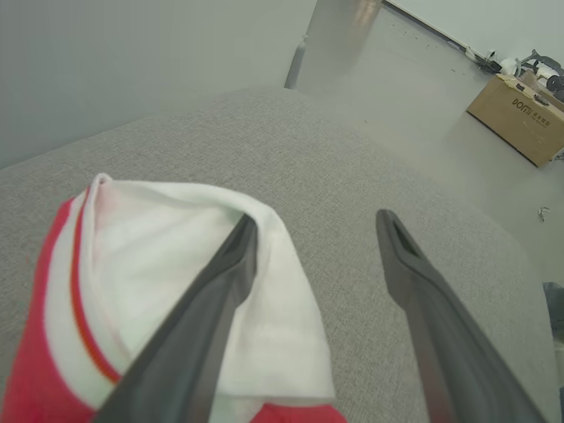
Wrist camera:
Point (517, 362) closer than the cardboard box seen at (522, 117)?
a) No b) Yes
b
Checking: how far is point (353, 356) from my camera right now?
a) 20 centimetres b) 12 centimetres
a
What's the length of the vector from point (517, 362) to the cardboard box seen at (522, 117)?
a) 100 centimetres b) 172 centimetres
b
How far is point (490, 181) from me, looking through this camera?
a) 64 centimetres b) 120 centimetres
b
